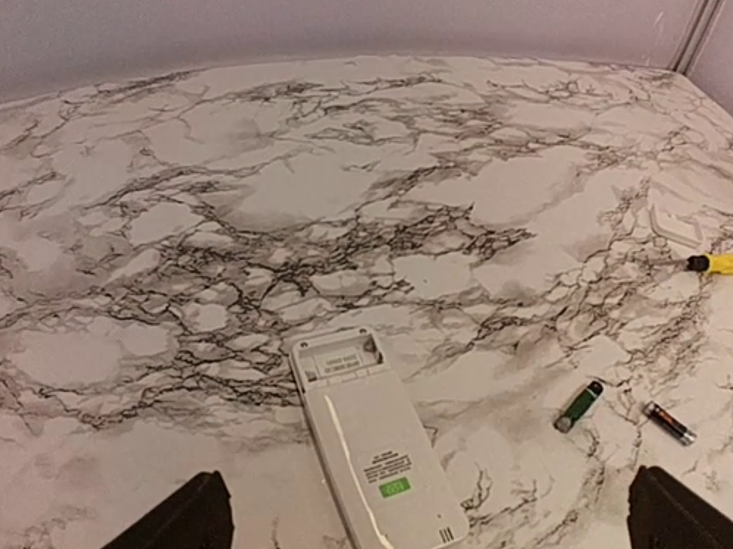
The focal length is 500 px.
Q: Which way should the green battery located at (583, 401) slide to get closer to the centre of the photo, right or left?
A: left
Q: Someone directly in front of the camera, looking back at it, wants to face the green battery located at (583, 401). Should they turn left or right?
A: left
